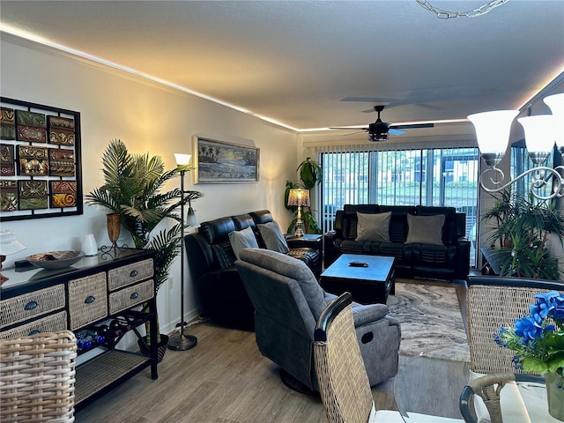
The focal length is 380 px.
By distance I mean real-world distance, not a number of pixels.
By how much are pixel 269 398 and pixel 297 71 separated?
8.48ft

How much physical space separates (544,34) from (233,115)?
11.3 ft

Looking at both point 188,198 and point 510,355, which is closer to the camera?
point 510,355

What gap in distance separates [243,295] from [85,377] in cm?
153

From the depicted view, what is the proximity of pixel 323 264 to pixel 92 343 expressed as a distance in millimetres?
4570

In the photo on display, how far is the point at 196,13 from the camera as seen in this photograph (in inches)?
84.3

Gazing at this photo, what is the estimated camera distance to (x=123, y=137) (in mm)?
3281

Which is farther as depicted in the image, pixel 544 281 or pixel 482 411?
pixel 544 281

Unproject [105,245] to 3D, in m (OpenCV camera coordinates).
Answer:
(-1.42, 0.27, 3.09)

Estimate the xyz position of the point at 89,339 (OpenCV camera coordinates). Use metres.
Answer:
(-1.27, 0.84, 2.53)

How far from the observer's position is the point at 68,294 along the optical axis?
2.17m

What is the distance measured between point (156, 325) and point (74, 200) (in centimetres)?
111

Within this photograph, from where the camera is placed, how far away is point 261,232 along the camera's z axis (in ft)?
16.4

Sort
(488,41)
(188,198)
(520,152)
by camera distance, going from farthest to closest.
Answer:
(520,152) → (188,198) → (488,41)

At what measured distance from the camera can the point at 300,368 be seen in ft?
8.50

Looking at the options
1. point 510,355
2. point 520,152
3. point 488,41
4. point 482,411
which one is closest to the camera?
point 482,411

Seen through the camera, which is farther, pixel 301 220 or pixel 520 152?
pixel 301 220

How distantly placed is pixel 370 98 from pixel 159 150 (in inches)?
94.0

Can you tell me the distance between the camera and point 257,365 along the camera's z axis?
315cm

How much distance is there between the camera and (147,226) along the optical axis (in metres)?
3.07

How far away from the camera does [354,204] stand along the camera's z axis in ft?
22.4

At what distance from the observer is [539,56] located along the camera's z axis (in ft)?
9.69

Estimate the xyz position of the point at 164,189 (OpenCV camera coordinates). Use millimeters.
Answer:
(-1157, -212, 3781)
